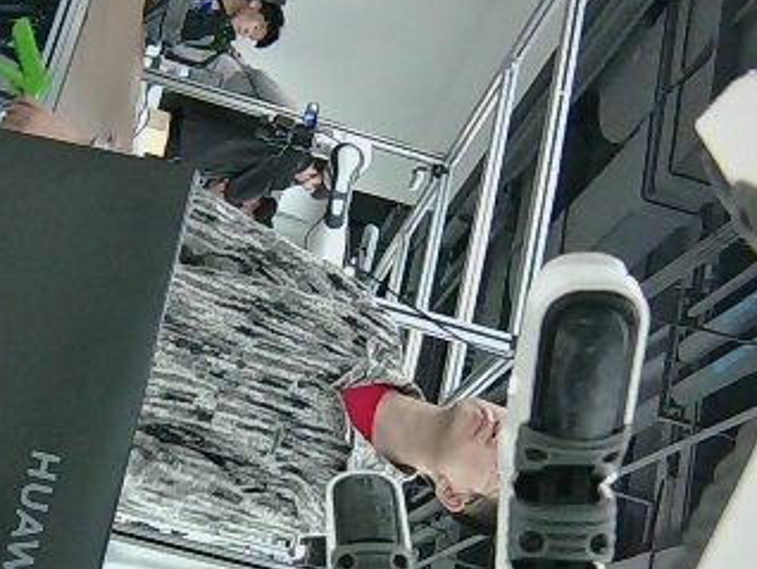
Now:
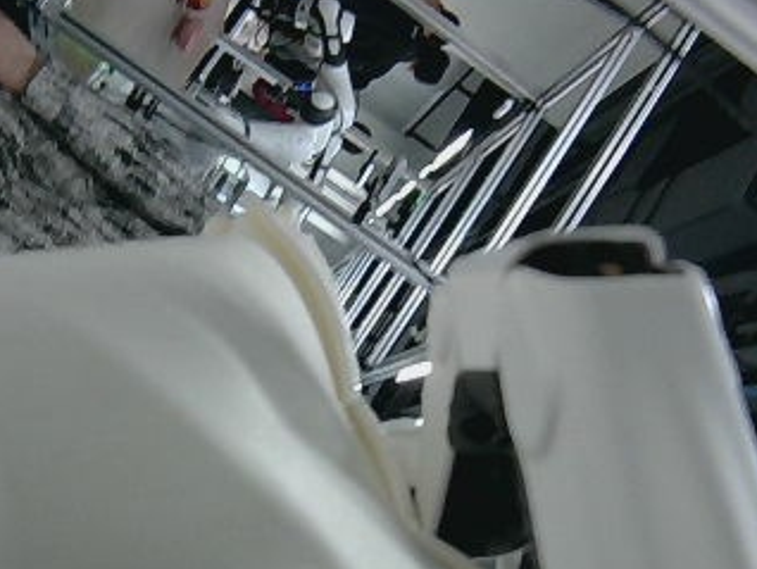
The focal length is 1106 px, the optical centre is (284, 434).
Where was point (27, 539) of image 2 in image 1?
out of view
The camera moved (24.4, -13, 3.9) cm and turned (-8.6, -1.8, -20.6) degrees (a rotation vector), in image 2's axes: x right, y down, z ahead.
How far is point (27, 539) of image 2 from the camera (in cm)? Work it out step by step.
Match in image 1: out of view, so can't triangulate
Estimated depth ≈ 12.3 cm
